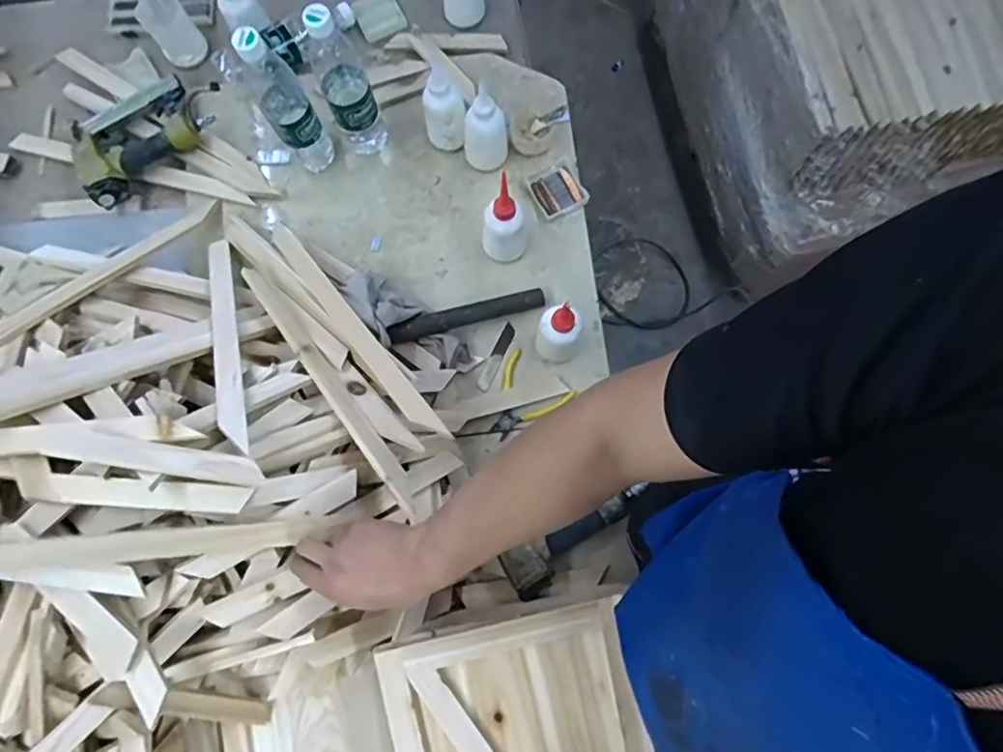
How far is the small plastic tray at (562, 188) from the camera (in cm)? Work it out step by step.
Opposite edges: (540, 212), (586, 189)
Actual span ≈ 7.6 cm
Span in pixels = sqrt((586 - 540)^2 + (212 - 189)^2) = 51 px
Focal length ≈ 550 px
Depth = focal length * actual span / span in pixels = 550 * 7.6 / 51 = 82.0 cm
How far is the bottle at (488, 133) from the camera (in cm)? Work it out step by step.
Opposite edges: (483, 84), (483, 171)
Actual span ≈ 12.3 cm
Span in pixels = 171 - 84 = 87 px
Depth = focal length * actual span / span in pixels = 550 * 12.3 / 87 = 77.8 cm
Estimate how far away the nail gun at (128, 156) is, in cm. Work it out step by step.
Opposite edges: (73, 163), (220, 88)
Actual span ≈ 24.7 cm
Span in pixels = sqrt((220 - 73)^2 + (163 - 88)^2) = 165 px
Depth = focal length * actual span / span in pixels = 550 * 24.7 / 165 = 82.3 cm
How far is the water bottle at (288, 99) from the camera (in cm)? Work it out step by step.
Opposite edges: (238, 27), (322, 170)
Actual span ≈ 22.2 cm
Span in pixels = sqrt((322 - 238)^2 + (170 - 27)^2) = 166 px
Depth = focal length * actual span / span in pixels = 550 * 22.2 / 166 = 73.6 cm
